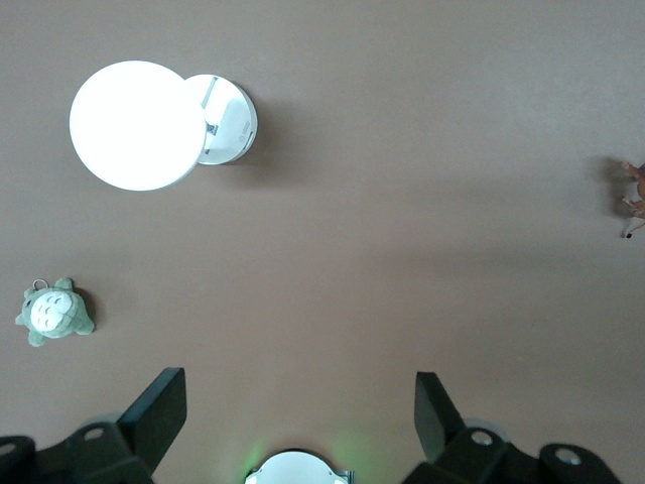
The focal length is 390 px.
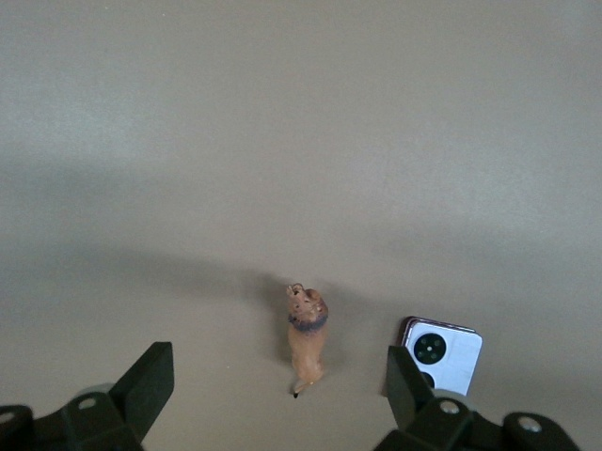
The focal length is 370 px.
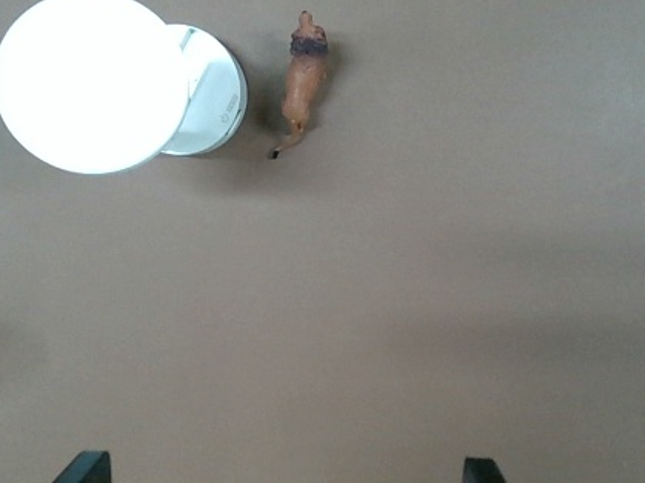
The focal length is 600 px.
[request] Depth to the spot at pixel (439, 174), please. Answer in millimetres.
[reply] About 593 millimeters from the camera.
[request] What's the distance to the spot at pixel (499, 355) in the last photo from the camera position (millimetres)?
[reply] About 617 millimeters.
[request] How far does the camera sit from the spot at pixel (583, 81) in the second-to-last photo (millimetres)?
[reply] 334 millimeters or so.
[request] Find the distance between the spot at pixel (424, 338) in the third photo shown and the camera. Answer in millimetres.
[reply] It's roughly 617 millimeters from the lens.
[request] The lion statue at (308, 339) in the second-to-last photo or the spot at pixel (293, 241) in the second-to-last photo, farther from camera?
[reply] Looks like the spot at pixel (293, 241) in the second-to-last photo.
